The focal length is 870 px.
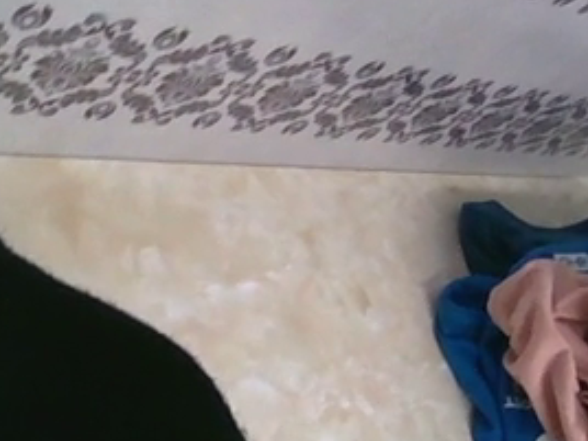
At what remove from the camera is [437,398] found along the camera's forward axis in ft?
1.68

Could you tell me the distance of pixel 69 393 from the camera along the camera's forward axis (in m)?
0.09

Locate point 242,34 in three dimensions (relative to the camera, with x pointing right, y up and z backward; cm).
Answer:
(-2.1, 7.5, -35.0)

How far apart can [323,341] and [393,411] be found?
0.06m

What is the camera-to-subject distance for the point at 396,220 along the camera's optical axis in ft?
1.82

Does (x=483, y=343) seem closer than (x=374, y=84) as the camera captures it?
No

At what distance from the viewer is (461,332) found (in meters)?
0.53

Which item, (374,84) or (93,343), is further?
(374,84)

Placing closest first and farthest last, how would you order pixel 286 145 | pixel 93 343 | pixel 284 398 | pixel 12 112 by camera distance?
pixel 93 343 < pixel 12 112 < pixel 284 398 < pixel 286 145

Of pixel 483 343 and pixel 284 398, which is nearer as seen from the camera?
pixel 284 398

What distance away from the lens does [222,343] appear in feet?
1.38

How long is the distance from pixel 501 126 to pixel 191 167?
21.6cm

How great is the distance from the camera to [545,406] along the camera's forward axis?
48.8 cm

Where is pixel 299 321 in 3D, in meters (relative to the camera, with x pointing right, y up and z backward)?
(0.002, -0.054, -0.462)

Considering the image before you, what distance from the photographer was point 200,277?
1.405 feet

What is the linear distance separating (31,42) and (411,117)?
0.25m

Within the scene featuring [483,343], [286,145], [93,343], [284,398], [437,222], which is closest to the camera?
[93,343]

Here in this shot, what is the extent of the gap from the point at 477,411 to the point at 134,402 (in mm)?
464

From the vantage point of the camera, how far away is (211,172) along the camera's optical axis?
462 millimetres

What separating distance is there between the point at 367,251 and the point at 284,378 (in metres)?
0.12

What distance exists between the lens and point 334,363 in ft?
1.53

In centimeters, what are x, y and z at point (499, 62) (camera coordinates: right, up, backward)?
(10.6, 8.2, -46.1)

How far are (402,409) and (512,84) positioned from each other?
19.3 centimetres
